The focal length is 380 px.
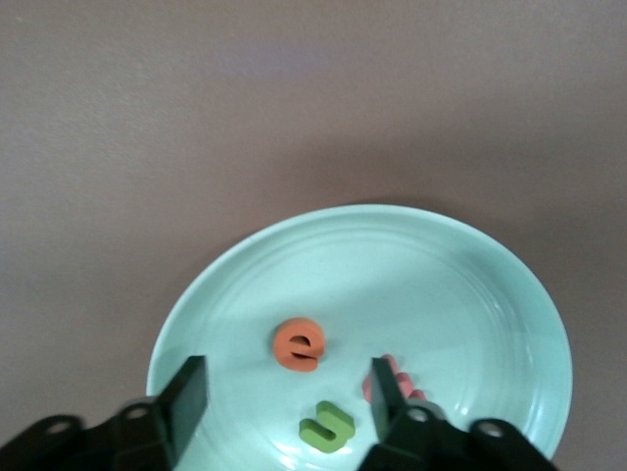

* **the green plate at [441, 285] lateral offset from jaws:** Right 0.071m.
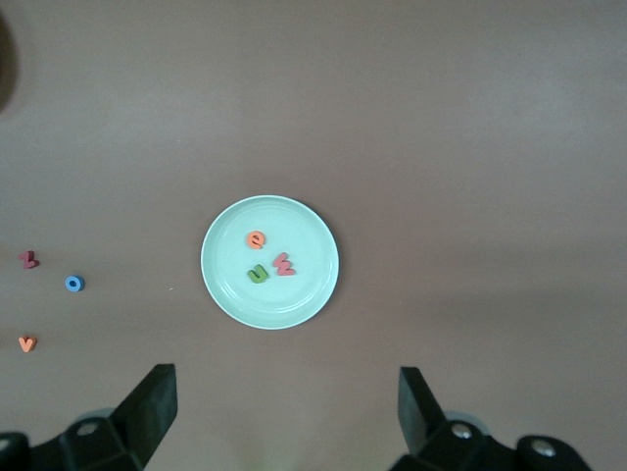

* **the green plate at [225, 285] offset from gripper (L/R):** Left 0.121m.
